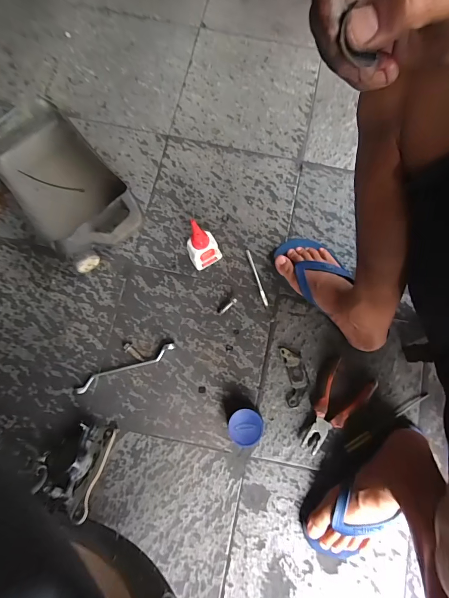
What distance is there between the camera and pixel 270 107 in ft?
2.24

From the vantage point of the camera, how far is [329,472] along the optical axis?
567mm

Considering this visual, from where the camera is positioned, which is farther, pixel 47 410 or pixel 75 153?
pixel 75 153

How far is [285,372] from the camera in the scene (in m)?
0.60

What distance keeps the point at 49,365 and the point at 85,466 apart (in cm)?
20.6

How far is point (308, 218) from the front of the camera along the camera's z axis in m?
0.64

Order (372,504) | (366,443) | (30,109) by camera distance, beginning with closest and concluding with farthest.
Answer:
(372,504)
(366,443)
(30,109)

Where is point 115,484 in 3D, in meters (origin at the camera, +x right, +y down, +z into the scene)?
(-0.191, 0.324, 0.595)

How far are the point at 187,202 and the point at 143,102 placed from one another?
279mm

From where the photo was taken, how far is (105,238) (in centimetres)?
58.7

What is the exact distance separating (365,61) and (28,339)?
690 mm

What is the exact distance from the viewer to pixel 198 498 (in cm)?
58.4

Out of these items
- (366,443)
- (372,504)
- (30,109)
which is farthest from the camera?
(30,109)

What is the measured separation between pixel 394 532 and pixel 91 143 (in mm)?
968

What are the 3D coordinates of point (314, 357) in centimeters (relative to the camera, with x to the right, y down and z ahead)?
(17.4, 10.8, 60.4)

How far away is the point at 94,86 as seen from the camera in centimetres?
72.8

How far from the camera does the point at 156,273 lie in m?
0.65

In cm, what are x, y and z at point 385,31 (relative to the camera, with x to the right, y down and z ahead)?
(7.8, -13.0, 14.0)

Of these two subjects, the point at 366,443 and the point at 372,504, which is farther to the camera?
the point at 366,443

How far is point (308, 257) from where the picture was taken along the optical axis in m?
0.60

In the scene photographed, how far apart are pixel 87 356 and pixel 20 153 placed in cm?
47.3

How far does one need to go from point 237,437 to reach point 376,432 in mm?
256

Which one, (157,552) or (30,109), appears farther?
(30,109)
